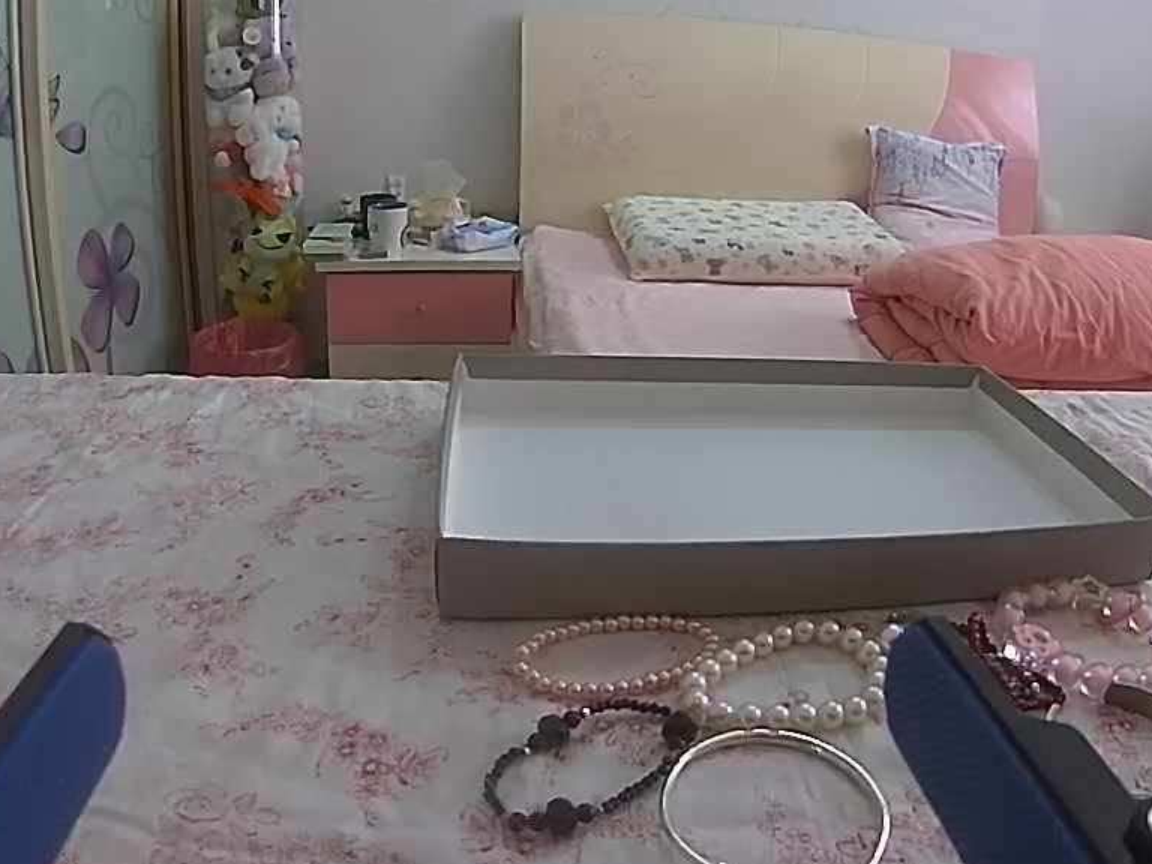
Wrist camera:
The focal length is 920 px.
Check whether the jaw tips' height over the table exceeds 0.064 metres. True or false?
true

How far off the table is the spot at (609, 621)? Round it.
0.00 metres

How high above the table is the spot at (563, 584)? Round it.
0.02 metres

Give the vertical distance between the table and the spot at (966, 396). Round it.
0.02 metres

